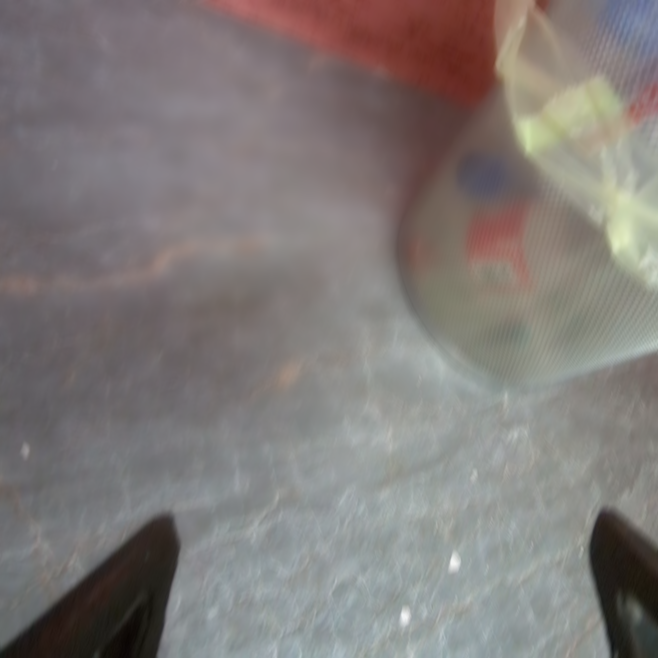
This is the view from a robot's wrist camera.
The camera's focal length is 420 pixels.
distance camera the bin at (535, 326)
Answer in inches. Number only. 11.6
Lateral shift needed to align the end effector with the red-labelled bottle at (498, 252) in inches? 3.2 right
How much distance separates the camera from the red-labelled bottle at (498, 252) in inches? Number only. 11.3
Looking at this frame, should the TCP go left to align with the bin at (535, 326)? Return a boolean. false
